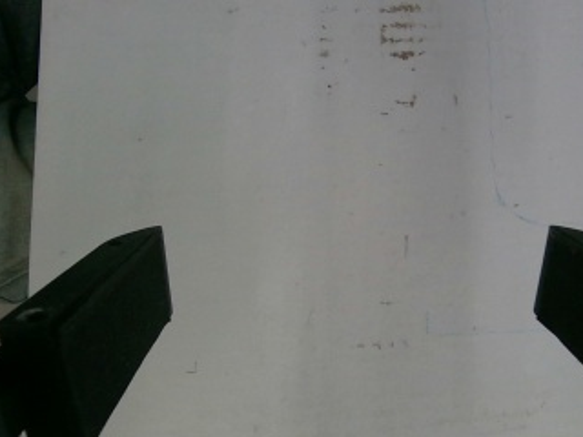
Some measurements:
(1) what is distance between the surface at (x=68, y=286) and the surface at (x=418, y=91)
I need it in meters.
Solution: 0.252 m.
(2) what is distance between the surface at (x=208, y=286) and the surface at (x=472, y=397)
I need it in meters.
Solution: 0.187 m.
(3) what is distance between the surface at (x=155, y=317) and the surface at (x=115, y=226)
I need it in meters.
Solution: 0.185 m.
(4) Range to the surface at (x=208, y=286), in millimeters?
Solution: 255 mm.
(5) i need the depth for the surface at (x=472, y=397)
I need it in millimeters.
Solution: 252 mm.
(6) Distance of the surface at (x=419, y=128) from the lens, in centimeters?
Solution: 26.4 cm.
